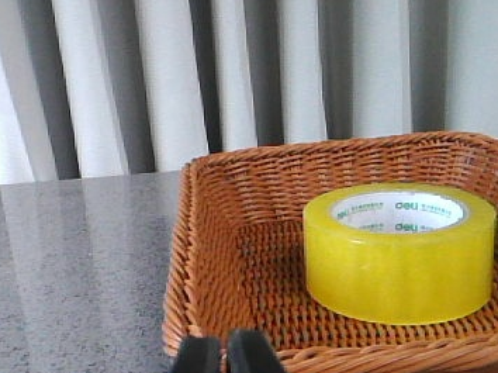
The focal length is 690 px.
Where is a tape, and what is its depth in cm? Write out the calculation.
Location: (398, 254)
Edge pixels: (305, 254), (493, 254)
Size in pixels = 493 − 305 = 188 px
True size ≈ 10.6 cm
Depth = focal length × true size / size in pixels = 690 × 10.6 / 188 = 38.9 cm
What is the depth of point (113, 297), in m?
0.474
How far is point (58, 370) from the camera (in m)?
0.387
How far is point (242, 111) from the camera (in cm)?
77.1
